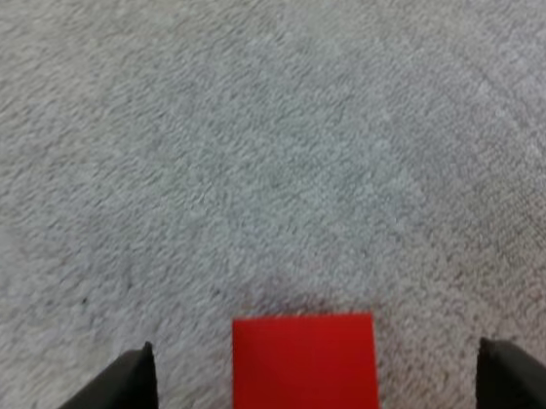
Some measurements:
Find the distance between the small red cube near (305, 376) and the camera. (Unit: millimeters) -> ~158 mm
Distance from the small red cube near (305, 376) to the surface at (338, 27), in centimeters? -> ~13.7 cm
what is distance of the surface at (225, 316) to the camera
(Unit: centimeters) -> ~20.1 cm
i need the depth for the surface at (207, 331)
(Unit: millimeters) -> ~199 mm
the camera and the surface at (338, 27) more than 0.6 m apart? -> No
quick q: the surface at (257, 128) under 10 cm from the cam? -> No
